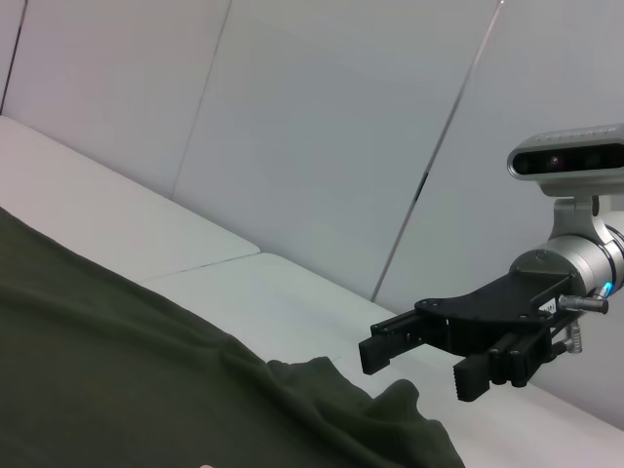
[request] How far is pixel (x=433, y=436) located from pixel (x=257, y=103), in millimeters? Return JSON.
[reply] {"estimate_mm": 602}
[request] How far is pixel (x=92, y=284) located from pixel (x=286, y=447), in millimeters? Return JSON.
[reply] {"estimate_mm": 267}
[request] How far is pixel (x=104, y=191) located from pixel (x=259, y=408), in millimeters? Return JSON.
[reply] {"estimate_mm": 541}
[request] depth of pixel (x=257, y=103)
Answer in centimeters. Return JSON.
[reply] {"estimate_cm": 92.5}
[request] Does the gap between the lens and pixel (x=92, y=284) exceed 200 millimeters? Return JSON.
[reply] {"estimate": true}
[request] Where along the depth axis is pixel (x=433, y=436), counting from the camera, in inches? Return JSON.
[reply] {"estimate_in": 19.1}
